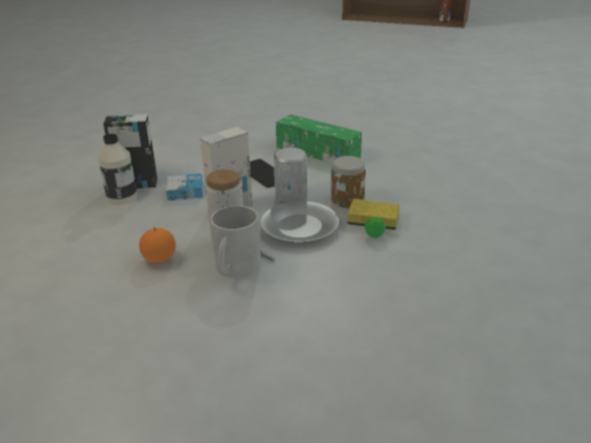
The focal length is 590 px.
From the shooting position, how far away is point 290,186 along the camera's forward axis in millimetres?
1303

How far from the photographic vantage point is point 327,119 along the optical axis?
177.0 cm

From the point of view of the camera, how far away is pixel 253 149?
1591 mm

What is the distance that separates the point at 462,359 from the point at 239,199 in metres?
0.499

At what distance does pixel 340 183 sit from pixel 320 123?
321 millimetres

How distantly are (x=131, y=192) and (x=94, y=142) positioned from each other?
1.271 feet

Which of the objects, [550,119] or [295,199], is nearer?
[295,199]

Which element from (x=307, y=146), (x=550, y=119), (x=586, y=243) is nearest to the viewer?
(x=586, y=243)

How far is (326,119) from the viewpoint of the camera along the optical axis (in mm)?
1770

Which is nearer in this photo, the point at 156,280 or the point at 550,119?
the point at 156,280

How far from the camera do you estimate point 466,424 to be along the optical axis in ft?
2.644

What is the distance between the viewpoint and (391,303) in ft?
3.374

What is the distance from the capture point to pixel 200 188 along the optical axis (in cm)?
134.9

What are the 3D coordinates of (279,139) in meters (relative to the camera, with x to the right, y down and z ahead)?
(-0.044, -0.220, 1.581)

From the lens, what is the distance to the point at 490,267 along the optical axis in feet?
3.657

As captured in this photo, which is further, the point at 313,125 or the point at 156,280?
the point at 313,125

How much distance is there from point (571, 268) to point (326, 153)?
2.129 feet

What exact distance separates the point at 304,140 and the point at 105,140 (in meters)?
0.501

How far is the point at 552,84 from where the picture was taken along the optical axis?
2009 mm

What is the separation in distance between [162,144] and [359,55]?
1.051m

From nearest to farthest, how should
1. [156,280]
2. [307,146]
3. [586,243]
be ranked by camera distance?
[156,280] < [586,243] < [307,146]

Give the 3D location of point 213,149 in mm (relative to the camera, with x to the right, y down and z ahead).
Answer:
(-167, -146, 1200)

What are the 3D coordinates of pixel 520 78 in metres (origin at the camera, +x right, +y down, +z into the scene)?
(0.795, -0.505, 2.070)
